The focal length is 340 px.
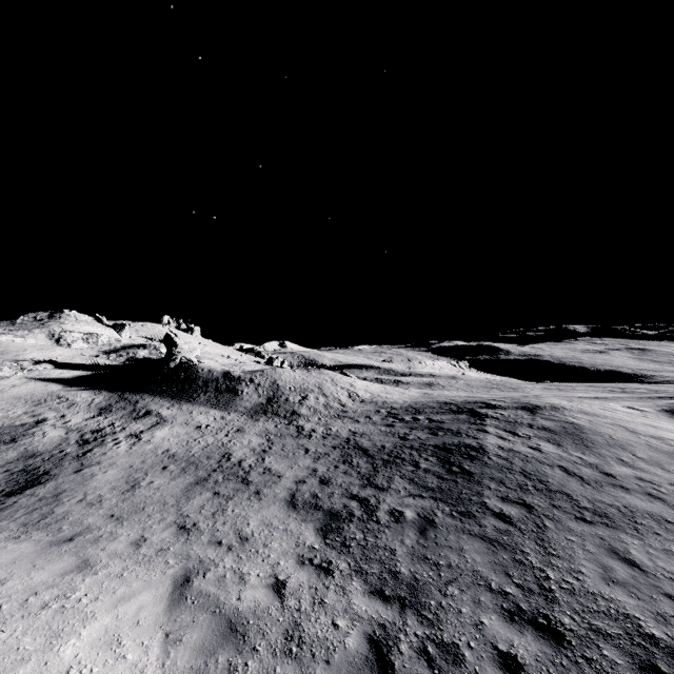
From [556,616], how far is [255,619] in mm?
5213

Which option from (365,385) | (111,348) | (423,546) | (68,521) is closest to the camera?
(423,546)

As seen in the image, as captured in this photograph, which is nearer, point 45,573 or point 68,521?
point 45,573

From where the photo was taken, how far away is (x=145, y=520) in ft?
31.2

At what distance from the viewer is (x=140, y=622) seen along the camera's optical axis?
580 cm

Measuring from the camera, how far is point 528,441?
46.5 ft

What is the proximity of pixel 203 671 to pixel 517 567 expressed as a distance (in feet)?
19.9

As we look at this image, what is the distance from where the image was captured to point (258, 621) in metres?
5.88

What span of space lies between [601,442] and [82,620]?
56.2ft

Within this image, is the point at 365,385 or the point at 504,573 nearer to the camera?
the point at 504,573

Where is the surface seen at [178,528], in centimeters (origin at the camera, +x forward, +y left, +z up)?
(905, 425, -513)

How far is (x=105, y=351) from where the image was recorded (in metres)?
43.8

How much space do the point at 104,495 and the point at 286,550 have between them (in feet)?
24.5

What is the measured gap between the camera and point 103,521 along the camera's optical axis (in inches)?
375

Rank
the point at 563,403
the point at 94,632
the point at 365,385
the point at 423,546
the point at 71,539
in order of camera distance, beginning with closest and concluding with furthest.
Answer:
the point at 94,632 < the point at 423,546 < the point at 71,539 < the point at 563,403 < the point at 365,385

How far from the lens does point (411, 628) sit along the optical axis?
5.75 m

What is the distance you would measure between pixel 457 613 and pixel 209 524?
646cm

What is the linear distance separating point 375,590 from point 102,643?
4.65 m

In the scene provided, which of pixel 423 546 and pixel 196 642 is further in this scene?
pixel 423 546

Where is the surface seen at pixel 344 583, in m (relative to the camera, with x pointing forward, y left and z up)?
(6.82, -0.16, -5.00)

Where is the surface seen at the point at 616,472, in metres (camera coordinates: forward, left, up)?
(11.30, -9.38, -4.54)

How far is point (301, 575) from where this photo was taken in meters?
7.06

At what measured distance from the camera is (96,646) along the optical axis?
5266mm
